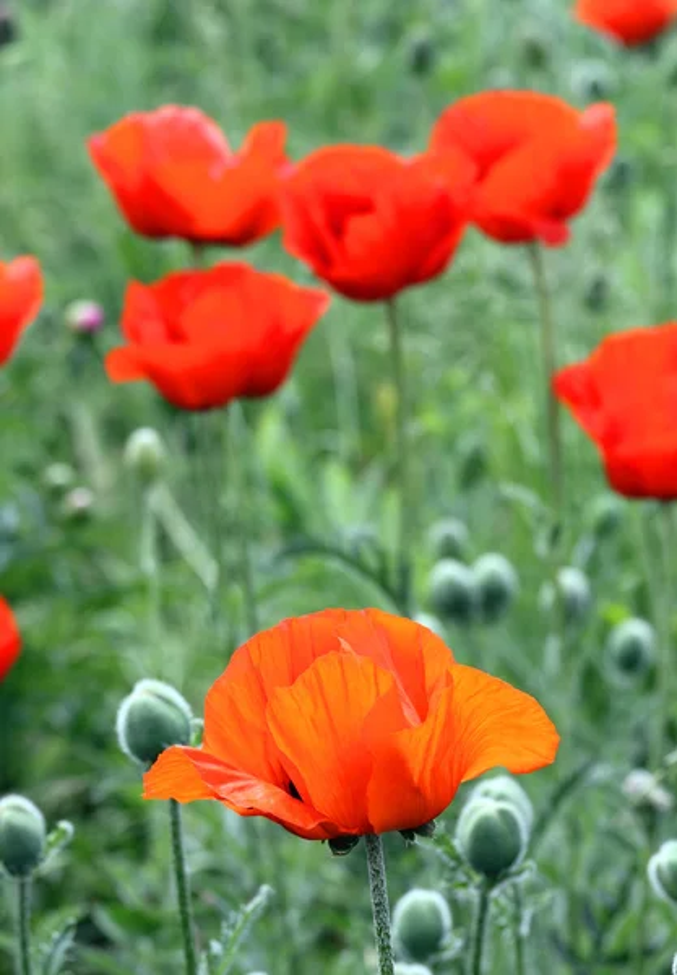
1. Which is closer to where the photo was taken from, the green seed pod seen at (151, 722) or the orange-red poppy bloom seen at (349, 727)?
orange-red poppy bloom
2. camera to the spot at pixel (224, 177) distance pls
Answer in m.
1.101
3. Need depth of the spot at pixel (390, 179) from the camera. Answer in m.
1.049
